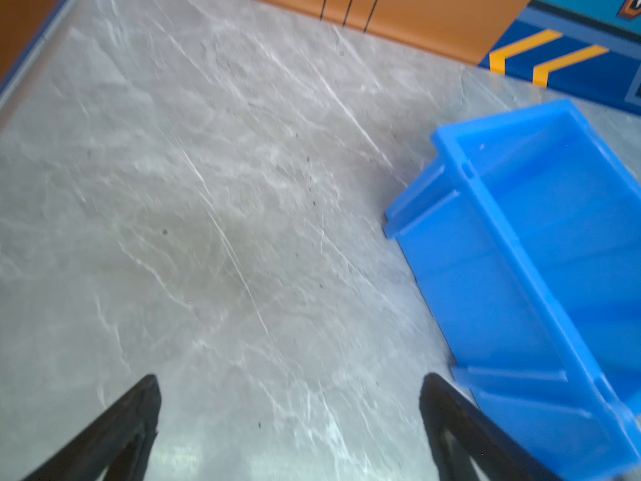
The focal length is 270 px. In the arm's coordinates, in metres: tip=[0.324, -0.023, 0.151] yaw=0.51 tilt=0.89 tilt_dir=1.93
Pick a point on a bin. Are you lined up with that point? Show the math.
Bin: pixel (546, 254)
Spot straight below the gripper: (261, 375)
Error right in the image ~ 0.284 m
Error up in the image ~ 0.101 m
Image right, in the arm's axes = (cos(yaw), sin(yaw)) = (cos(0.51), sin(0.51)) = (0.873, 0.488)
Image up, in the arm's axes = (-sin(yaw), cos(yaw)) = (-0.488, 0.873)
Move = error right * image right + error up * image up = 0.284 * (0.873, 0.488) + 0.101 * (-0.488, 0.873) = (0.199, 0.227) m
New position = tip + move = (0.324, -0.023) + (0.199, 0.227) = (0.523, 0.204) m
Distance to move = sqrt(0.199**2 + 0.227**2) = 0.302 m
Lined up (within 0.02 m)? 0.302 >= 0.02, so no
